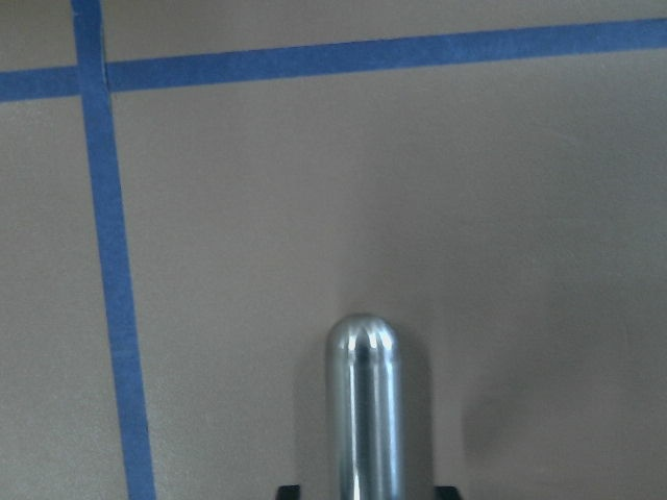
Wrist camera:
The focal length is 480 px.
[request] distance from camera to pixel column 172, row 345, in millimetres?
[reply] Close to 167 millimetres.
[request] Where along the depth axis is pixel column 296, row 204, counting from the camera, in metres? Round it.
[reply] Roughly 0.16 metres.
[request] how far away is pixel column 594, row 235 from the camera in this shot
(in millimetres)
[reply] About 164 millimetres.
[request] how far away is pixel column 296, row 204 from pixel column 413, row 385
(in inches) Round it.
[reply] Approximately 3 inches.
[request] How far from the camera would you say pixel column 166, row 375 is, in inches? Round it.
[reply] Around 7 inches.
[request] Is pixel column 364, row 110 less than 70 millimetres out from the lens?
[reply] no
